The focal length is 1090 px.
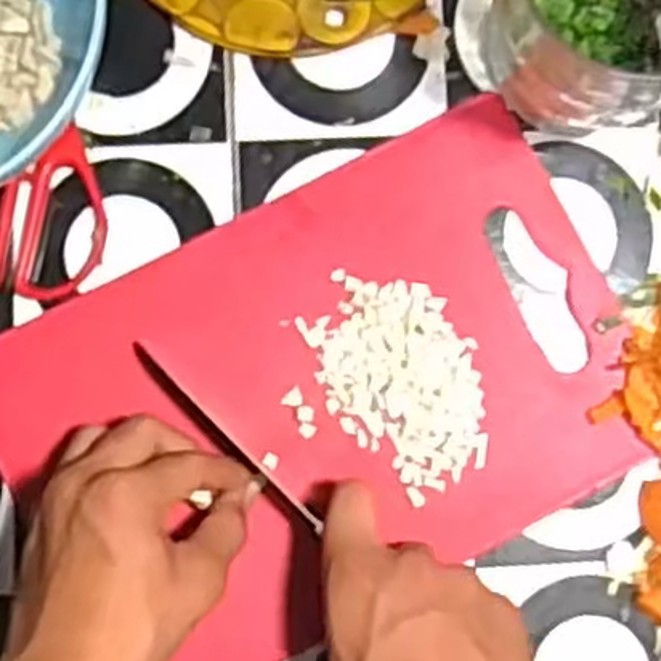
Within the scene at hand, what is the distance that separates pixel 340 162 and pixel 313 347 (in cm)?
8.6

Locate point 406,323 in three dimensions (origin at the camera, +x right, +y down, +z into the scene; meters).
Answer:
(0.034, -0.004, 0.478)

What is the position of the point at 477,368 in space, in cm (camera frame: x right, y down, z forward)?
(6.5, 1.6, 48.1)

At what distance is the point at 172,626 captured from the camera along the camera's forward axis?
0.415 metres

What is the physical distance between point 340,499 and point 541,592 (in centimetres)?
10.8

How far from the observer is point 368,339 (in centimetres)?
47.9

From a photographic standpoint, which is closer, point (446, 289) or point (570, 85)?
point (570, 85)

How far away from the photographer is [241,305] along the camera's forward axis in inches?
19.18

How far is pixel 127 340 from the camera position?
1.595ft

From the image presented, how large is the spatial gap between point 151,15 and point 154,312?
0.137 m

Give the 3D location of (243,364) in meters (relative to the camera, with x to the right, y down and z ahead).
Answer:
(-0.038, 0.015, 0.486)

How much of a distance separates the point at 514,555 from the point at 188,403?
0.158m

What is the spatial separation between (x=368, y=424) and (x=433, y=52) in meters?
0.173

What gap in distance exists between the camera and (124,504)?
1.338ft

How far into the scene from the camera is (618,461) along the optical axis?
18.98 inches

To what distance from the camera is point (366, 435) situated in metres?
0.479

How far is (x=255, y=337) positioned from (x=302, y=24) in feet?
0.474

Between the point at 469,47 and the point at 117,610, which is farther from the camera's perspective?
the point at 469,47

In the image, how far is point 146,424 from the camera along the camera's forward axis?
454 millimetres

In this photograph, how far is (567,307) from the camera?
1.598ft
